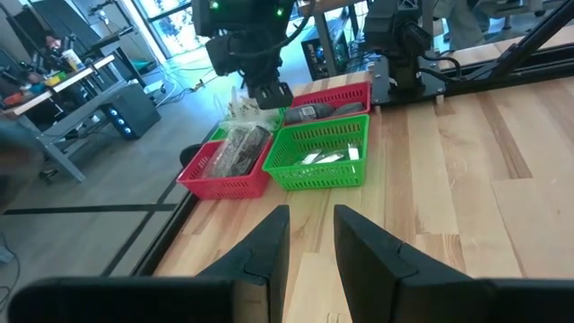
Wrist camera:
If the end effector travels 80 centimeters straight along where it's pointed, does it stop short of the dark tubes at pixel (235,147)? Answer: nope
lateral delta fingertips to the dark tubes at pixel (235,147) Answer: left 10.6 centimeters
